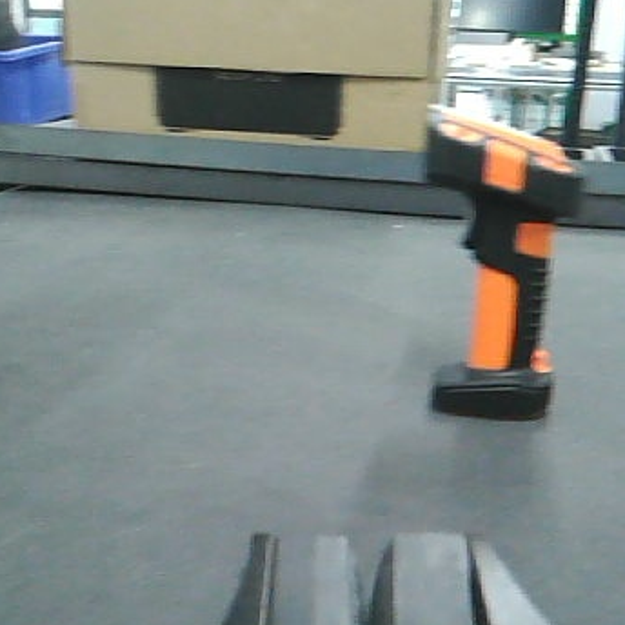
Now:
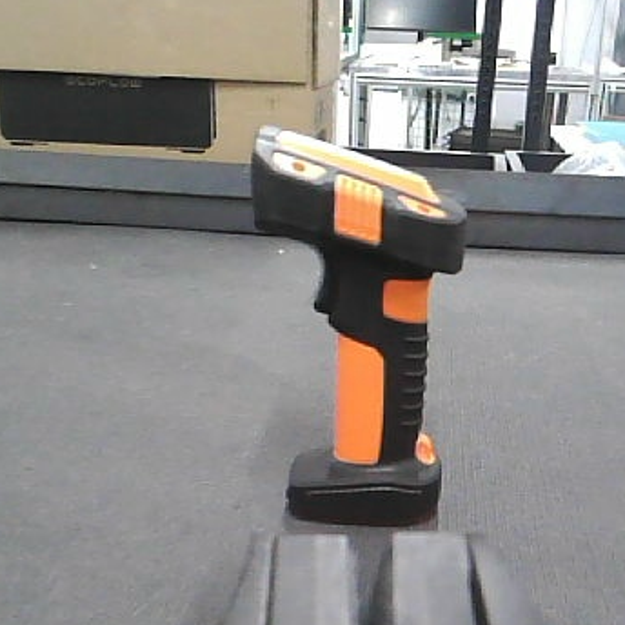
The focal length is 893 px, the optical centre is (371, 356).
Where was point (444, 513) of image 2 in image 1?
[549, 416]
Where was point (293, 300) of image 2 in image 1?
[414, 263]
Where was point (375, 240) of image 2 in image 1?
[517, 189]
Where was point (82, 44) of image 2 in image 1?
[231, 44]
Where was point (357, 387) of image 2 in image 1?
[492, 308]
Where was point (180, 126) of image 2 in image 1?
[312, 116]
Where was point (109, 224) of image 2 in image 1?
[247, 201]
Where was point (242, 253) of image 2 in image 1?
[365, 226]
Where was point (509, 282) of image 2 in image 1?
[603, 254]
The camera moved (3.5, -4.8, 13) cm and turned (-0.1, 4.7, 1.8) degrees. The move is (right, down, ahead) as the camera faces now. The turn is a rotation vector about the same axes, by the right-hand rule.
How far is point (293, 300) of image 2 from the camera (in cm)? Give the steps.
Match in image 1: (414, 263)
Lens distortion: small
Without the rotation = (414, 263) rotated by (0.1, -4.7, -1.8) degrees = (338, 261)
Parallax in x = 338 - 293 = 45 px
Pixels from centre = 338 - 371 = -33 px
Depth = (focal length * move right - pixels from centre * move ahead) / parallax = (893 * 3.5 - (-33) * 13) / 45 = (3125.5 - (-429)) / 45 = 3554.5 / 45 = 79.0 cm
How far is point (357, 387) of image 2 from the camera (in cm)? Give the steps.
Match in image 1: (492, 308)
Lens distortion: small
Without the rotation = (492, 308) rotated by (0.1, -4.7, -1.8) degrees = (417, 304)
Parallax in y = 304 - 387 = -83 px
Pixels from centre = 304 - 356 = -52 px
Depth = (focal length * move down - pixels from centre * move ahead) / parallax = (893 * (-4.8) - (-52) * 13) / (-83) = (-4286.4 - (-676)) / (-83) = -3610.4 / (-83) = 43.5 cm
